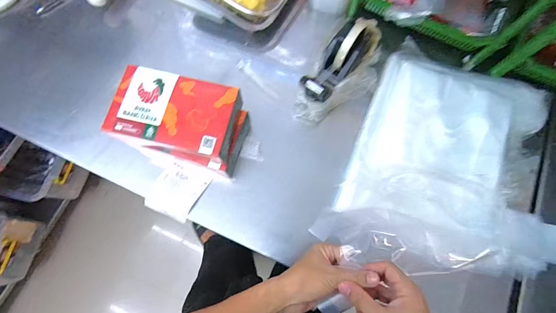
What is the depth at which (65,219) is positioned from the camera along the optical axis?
1.19 metres

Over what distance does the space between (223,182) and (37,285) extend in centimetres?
124.7

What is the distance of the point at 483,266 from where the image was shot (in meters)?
0.47

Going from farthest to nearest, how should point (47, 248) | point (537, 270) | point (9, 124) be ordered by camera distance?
point (47, 248) > point (9, 124) > point (537, 270)

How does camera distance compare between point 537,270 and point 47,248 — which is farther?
point 47,248

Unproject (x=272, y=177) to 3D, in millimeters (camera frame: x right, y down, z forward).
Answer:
(-9, 38, 518)

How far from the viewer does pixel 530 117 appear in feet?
1.70

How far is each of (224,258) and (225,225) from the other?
0.747 feet

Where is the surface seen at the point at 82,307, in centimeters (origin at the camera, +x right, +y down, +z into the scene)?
(-91.5, 70.4, 134.6)

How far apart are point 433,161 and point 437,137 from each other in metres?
0.04

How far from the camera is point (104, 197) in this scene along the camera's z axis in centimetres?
127.3

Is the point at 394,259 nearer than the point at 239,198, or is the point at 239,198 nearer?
the point at 394,259

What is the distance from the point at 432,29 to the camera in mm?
572

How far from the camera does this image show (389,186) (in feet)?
1.42

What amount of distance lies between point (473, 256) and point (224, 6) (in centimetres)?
61.5

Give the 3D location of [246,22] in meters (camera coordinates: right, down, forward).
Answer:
(-0.062, -0.264, 0.567)

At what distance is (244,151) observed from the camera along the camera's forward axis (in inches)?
20.51

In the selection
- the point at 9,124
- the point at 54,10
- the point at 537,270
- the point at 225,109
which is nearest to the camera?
the point at 225,109

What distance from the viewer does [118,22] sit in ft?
1.98

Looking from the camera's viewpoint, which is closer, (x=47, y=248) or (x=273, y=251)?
(x=273, y=251)

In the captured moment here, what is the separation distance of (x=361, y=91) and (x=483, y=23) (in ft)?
0.87

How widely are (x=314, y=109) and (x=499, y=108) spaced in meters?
0.33

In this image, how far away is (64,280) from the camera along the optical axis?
4.195 ft
